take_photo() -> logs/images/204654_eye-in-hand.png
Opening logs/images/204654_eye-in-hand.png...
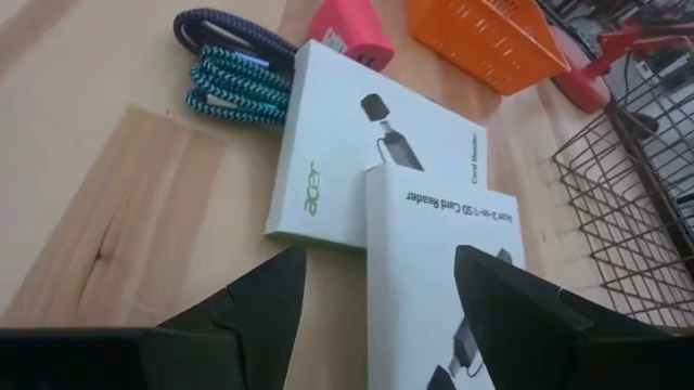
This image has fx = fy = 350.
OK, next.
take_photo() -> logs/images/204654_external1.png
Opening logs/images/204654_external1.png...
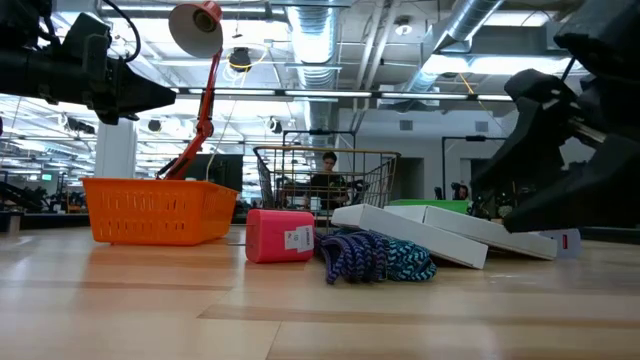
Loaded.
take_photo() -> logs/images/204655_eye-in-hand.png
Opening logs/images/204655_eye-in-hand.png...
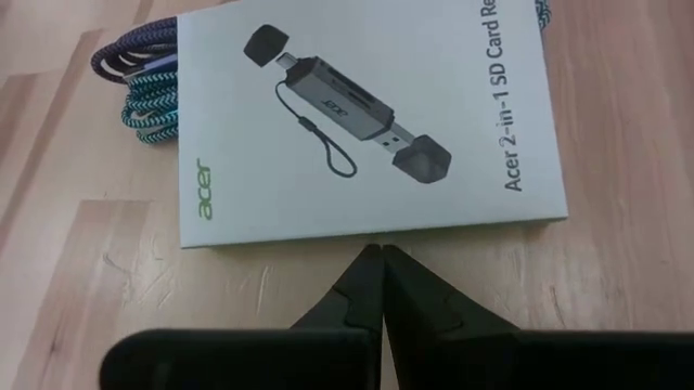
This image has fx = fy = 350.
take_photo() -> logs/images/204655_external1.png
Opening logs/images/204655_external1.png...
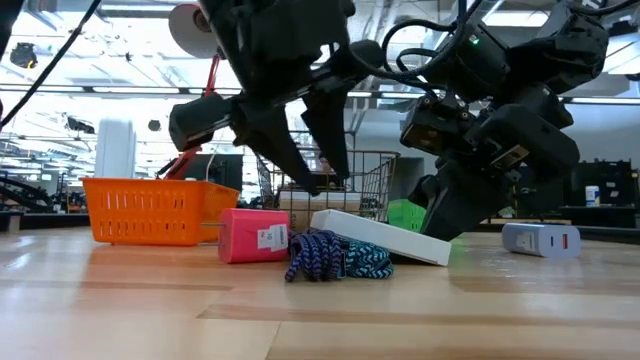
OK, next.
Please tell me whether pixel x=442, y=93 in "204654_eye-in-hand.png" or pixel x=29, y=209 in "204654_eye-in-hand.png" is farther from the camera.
pixel x=442, y=93 in "204654_eye-in-hand.png"

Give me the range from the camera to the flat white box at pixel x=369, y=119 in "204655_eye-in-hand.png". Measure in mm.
104 mm

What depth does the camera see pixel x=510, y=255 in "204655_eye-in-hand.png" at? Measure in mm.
104 mm

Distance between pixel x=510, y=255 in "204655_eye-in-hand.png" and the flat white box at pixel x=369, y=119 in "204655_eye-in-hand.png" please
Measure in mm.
58 mm

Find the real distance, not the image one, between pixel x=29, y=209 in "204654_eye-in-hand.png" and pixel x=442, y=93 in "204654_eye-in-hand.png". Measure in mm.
259 mm

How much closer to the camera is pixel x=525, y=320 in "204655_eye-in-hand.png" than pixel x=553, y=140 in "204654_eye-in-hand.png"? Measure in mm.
275 mm

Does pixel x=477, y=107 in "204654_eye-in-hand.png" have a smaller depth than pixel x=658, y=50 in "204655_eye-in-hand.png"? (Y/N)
N

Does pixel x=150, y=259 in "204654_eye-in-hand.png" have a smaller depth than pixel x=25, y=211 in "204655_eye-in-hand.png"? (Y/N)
Y

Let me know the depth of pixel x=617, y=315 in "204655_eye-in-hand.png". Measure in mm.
92 mm

